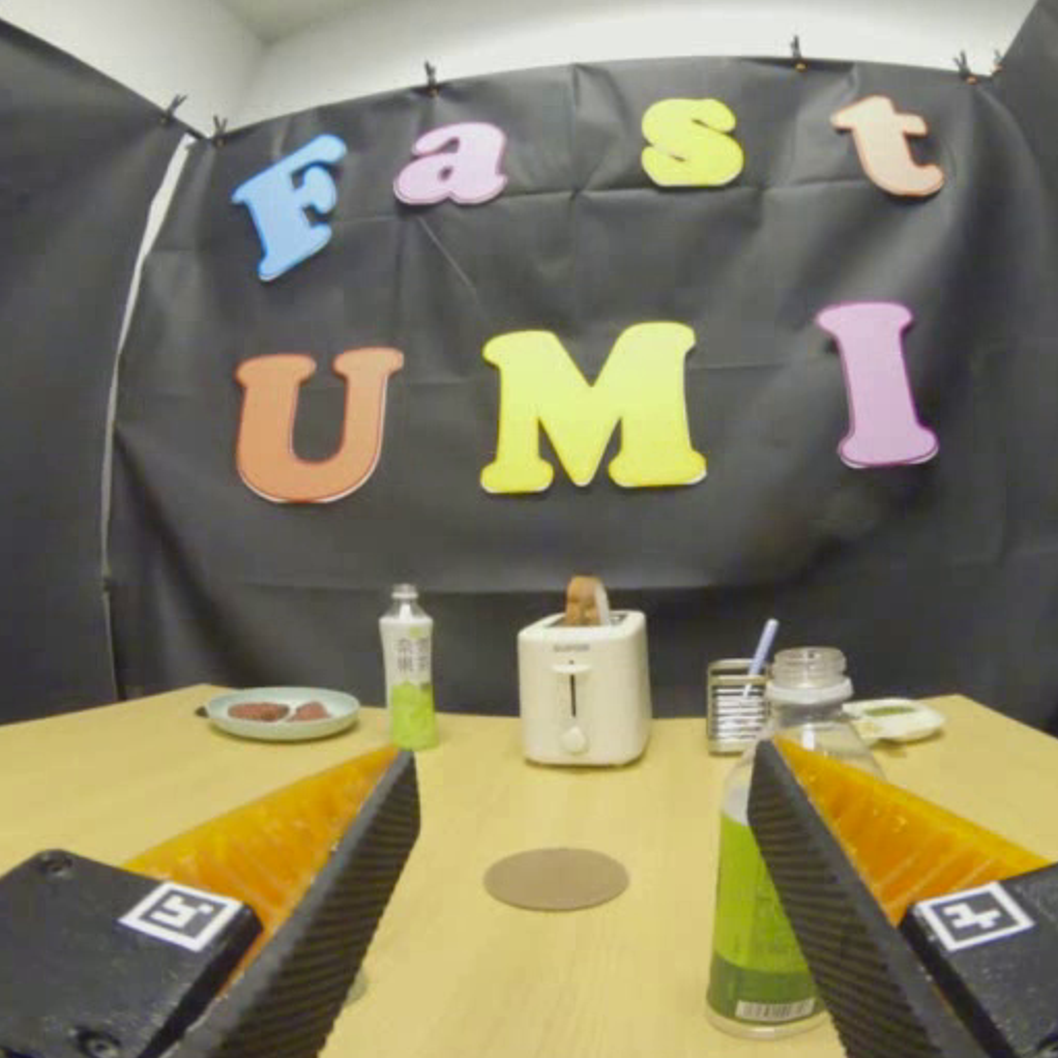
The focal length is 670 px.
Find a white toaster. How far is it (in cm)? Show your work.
Position in the image: (582, 688)
Edge pixels: (521, 692), (649, 687)
Apparent span = √((649 - 521)² + (692 - 687)²) = 128 px
Real span ≈ 13.1 cm
Depth = focal length · real span / apparent span = 670 · 13.1 / 128 = 68.6 cm
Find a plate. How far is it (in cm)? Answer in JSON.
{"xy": [282, 713], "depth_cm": 73.2}
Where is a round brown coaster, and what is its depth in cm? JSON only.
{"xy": [555, 878], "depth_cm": 37.4}
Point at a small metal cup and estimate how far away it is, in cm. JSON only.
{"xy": [733, 707], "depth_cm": 67.5}
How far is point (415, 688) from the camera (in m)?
0.697
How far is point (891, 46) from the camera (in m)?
1.124
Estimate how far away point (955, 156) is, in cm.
95.9
